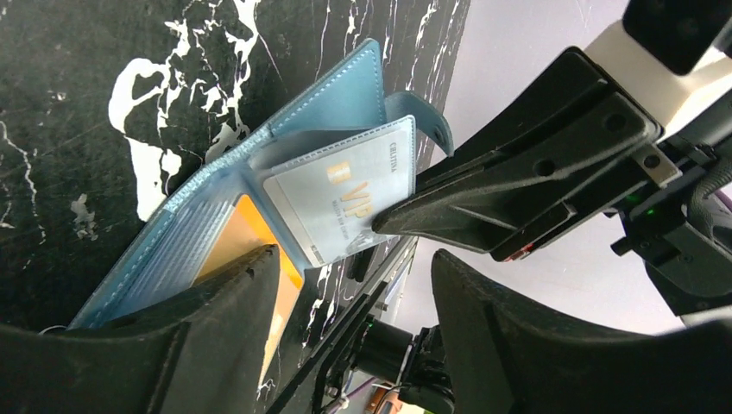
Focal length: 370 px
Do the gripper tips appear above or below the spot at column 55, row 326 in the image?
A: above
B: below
A: above
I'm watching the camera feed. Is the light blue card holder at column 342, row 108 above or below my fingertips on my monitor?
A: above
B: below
A: above
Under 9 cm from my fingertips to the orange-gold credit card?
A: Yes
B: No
A: Yes
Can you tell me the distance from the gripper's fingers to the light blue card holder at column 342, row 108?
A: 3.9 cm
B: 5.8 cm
B: 5.8 cm
